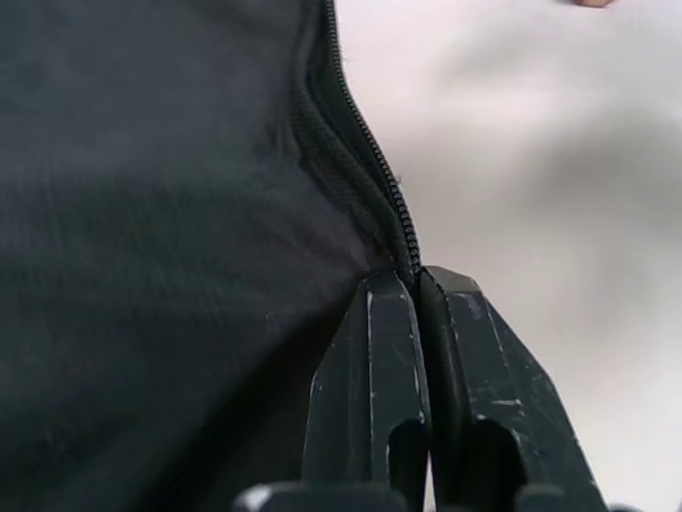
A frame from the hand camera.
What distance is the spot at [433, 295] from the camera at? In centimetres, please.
8.3 cm
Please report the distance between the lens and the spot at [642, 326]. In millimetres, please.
153 mm
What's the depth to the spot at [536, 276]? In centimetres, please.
15.8 cm
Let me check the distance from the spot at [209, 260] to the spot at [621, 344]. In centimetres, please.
12.0 cm
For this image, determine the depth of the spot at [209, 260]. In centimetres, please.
11.2 cm
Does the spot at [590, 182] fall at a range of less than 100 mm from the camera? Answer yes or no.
no
